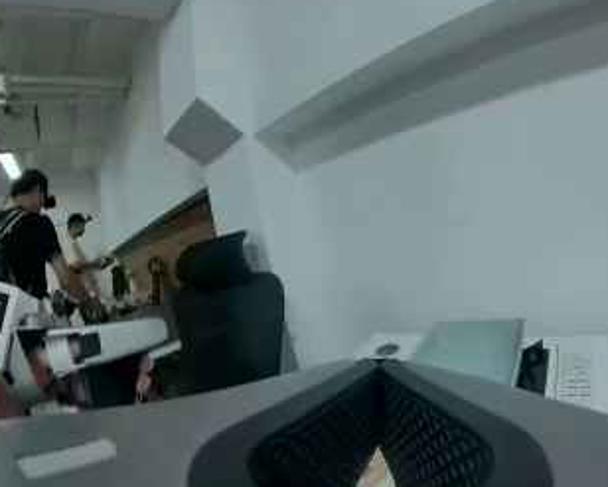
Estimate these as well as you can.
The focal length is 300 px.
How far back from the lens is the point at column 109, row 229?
Around 4340mm.

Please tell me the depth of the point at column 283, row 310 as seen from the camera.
Looks like 916mm.

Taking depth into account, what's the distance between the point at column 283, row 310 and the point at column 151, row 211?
I'd say 1868mm.

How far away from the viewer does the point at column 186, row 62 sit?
Roughly 949mm from the viewpoint.

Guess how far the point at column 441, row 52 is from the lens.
Roughly 573mm from the viewpoint.

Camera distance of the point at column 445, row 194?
Approximately 689mm.

